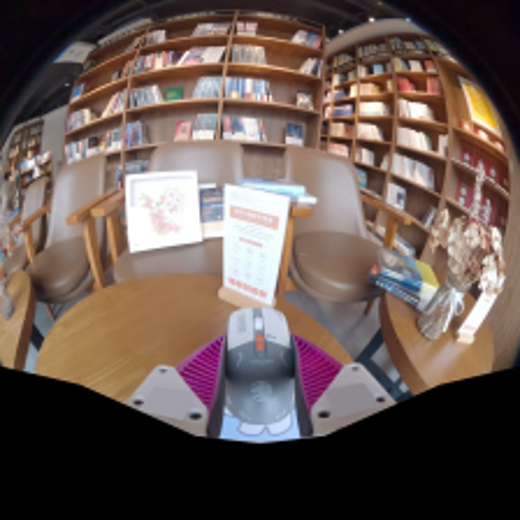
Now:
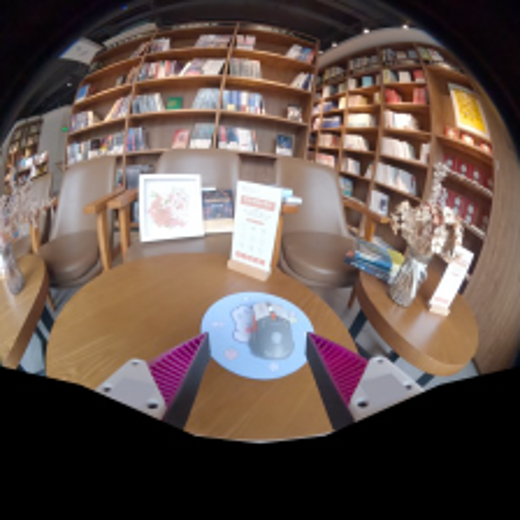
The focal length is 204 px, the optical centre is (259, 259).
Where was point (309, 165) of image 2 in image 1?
[323, 156]
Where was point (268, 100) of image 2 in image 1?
[275, 87]
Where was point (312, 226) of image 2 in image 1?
[327, 225]
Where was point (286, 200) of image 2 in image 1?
[297, 200]
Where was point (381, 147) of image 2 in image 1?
[397, 137]
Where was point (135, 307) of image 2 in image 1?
[107, 354]
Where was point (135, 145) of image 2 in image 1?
[133, 140]
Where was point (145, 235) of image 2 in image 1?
[134, 245]
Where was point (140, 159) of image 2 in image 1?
[140, 154]
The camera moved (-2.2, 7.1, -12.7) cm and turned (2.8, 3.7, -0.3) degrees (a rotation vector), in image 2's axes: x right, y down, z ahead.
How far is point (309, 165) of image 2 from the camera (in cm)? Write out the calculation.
Match in image 1: (323, 156)
Lens distortion: too large to triangulate
Depth ≈ 109.4 cm
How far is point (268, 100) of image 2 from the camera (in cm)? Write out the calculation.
Match in image 1: (275, 87)
Lens distortion: too large to triangulate
Depth ≈ 162.2 cm
